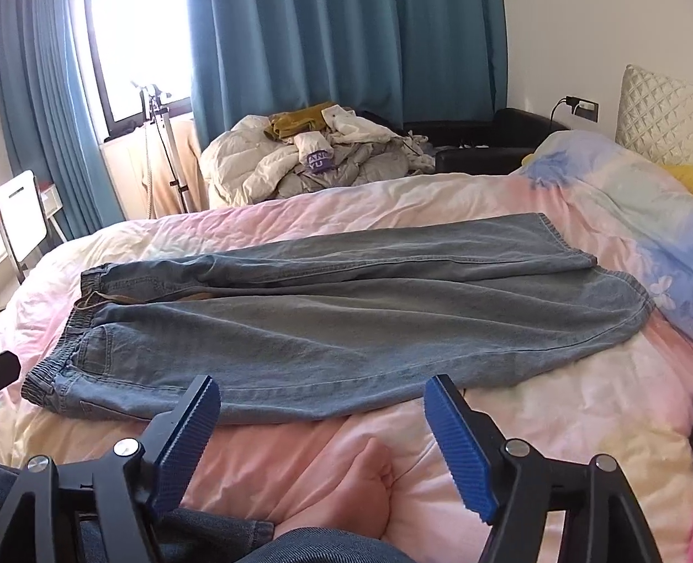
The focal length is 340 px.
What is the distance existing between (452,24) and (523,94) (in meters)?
0.537

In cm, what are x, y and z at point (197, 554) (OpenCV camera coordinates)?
(-14.0, 27.0, 22.8)

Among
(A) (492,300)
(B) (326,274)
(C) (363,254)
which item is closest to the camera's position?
(A) (492,300)

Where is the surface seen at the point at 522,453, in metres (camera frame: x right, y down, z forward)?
(0.049, 0.046, 0.075)

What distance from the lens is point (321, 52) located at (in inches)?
55.31

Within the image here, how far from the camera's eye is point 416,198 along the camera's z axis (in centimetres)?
77.8

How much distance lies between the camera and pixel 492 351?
16.34 inches

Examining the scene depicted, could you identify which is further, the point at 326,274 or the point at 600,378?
the point at 326,274

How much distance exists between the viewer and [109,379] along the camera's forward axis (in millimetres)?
383

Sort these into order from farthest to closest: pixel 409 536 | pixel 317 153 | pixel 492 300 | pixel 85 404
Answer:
pixel 317 153 → pixel 492 300 → pixel 85 404 → pixel 409 536

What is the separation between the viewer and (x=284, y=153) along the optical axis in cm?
127.4

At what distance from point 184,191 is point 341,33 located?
111.2cm

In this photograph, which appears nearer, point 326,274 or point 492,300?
point 492,300

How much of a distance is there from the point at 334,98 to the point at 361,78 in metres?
0.176

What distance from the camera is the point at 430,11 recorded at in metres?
1.316

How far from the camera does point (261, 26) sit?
127.4 centimetres

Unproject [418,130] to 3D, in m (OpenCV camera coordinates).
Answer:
(0.396, -0.809, 1.668)

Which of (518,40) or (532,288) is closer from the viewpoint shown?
(532,288)

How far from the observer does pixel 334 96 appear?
153.2 cm

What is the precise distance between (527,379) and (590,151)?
2.377 ft

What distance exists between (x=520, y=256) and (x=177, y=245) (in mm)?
728

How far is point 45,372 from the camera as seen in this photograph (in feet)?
1.130

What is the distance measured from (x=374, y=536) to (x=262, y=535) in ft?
0.362
